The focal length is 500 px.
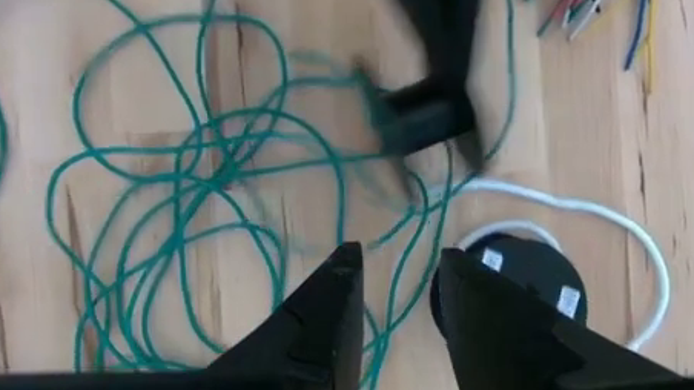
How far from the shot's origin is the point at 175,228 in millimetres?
247

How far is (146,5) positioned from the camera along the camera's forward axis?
0.24 metres

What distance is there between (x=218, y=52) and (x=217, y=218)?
83 mm

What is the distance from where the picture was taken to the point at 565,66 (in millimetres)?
263

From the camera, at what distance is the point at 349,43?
25.3 cm

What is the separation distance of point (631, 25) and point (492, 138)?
0.335 feet

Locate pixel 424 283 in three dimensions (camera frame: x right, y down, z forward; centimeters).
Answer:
(4.0, 4.6, 25.8)

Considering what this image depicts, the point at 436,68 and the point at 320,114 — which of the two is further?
the point at 320,114

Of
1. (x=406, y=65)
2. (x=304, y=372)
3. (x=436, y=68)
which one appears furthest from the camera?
(x=406, y=65)

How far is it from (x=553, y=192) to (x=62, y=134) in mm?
251

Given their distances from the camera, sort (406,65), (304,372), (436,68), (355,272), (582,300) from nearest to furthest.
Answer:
(304,372)
(355,272)
(436,68)
(582,300)
(406,65)

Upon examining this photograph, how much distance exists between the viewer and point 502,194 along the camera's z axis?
0.853 feet

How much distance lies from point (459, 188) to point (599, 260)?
87 millimetres

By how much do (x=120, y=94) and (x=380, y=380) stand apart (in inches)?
7.61

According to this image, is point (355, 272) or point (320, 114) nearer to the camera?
point (355, 272)

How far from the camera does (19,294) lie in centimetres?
24.1

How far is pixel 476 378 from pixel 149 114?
0.21 meters

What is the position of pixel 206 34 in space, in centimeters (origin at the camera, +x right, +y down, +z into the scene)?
(-7.0, -8.0, 24.7)

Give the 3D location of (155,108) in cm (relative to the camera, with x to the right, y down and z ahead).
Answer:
(-9.4, -4.3, 24.5)

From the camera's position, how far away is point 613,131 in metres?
0.27

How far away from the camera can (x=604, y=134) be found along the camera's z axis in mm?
265

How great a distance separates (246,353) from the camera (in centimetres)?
6.1

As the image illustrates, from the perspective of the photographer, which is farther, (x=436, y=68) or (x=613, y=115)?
(x=613, y=115)
